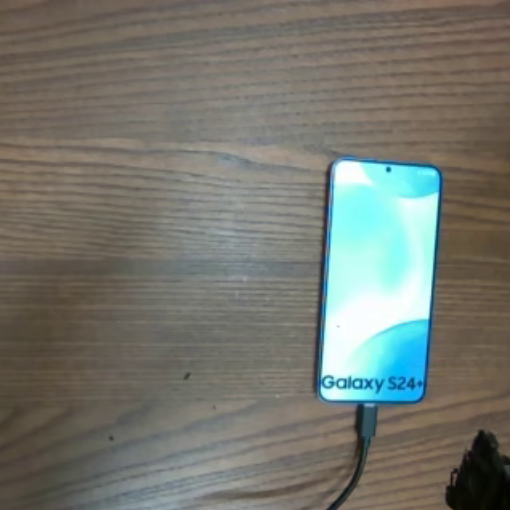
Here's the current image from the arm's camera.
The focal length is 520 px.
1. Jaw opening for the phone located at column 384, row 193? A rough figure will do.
7 cm
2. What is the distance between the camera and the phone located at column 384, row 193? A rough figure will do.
33 cm
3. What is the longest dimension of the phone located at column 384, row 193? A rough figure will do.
16 cm
